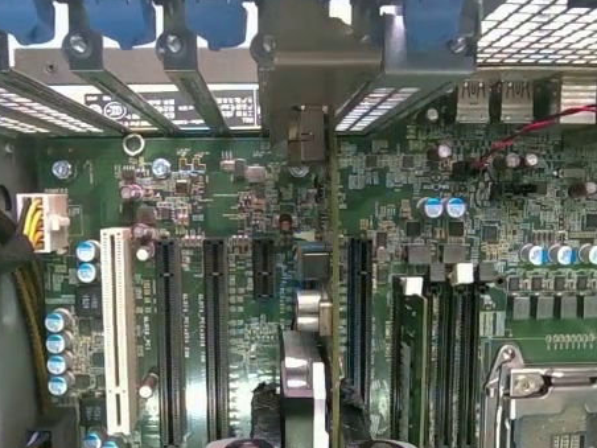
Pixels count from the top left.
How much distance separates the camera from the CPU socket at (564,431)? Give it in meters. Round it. 0.23 m
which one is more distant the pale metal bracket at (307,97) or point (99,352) point (99,352)
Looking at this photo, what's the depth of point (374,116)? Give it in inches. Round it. 7 in
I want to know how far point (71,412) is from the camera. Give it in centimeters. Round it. 21 cm
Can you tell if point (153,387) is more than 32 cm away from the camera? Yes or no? no
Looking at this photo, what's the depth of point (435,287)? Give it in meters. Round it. 0.21 m
